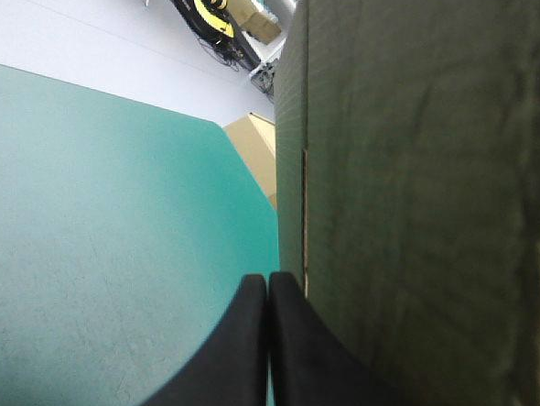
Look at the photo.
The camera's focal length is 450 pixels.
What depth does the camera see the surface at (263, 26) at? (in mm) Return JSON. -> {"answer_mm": 3793}
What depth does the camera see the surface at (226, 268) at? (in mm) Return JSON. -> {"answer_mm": 676}
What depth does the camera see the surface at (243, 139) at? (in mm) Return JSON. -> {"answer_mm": 1281}
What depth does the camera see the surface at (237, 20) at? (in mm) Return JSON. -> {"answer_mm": 3695}
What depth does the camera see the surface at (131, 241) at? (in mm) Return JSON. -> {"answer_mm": 558}
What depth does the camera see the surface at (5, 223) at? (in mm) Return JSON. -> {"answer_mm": 443}
